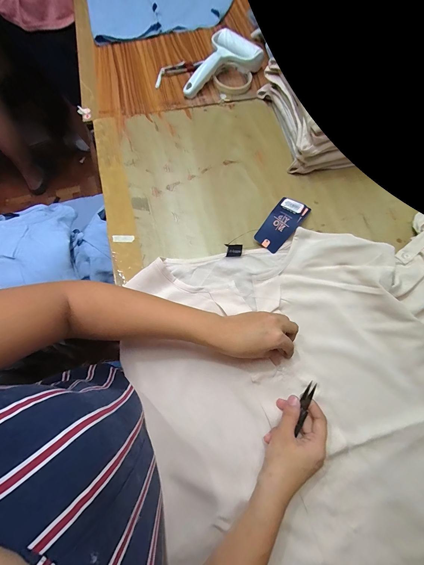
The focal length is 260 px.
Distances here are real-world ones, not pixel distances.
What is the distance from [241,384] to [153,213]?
309mm

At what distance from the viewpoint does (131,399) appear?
0.989ft

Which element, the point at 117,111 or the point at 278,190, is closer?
the point at 278,190

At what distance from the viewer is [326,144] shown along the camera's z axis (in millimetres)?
430

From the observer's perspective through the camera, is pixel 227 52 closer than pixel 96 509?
No

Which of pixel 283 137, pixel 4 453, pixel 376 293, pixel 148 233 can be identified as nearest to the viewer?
pixel 4 453

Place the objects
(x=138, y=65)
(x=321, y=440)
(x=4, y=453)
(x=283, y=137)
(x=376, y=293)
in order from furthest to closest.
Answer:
(x=138, y=65) > (x=283, y=137) > (x=376, y=293) > (x=321, y=440) > (x=4, y=453)

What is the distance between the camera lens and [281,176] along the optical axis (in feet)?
1.59

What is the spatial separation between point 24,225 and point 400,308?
618 millimetres

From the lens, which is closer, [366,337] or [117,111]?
[366,337]

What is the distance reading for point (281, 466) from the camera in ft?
0.91

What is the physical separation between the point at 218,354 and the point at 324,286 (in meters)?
0.20

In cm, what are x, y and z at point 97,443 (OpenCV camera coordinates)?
(-8.0, 11.3, 18.1)

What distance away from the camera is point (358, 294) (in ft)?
1.29

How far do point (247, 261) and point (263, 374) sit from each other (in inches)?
6.80

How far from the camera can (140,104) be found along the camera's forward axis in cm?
54.0

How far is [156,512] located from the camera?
255 millimetres

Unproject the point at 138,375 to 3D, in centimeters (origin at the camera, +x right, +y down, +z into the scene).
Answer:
(-10.0, 12.6, 35.3)

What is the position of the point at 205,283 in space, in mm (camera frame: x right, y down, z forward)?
(-10, 1, 406)

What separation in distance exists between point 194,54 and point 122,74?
0.18m

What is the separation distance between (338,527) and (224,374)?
0.718 feet

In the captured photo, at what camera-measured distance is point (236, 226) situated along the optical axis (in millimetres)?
443

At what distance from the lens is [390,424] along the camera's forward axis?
1.135ft
